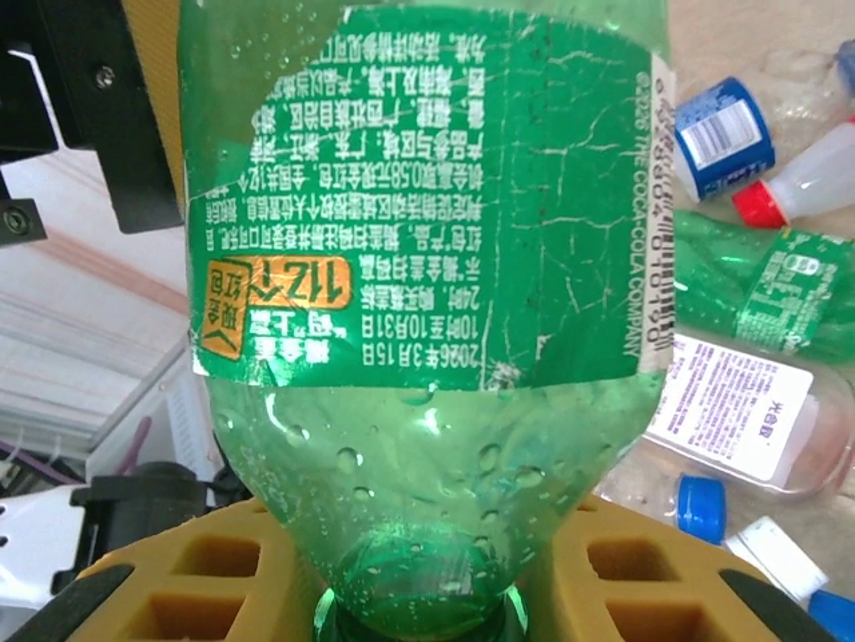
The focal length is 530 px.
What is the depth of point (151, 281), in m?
0.583
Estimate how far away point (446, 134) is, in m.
0.053
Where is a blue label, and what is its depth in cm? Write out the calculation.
Position in the image: (723, 133)
Edge pixels: (701, 93), (742, 181)
Apparent span = √((742 - 701)² + (181 - 93)²) = 97 px
True span ≈ 5.4 cm
Depth = focal length × true span / apparent span = 530 × 5.4 / 97 = 29.5 cm
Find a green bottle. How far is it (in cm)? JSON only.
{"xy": [432, 224], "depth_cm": 5.4}
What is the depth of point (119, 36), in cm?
11.2
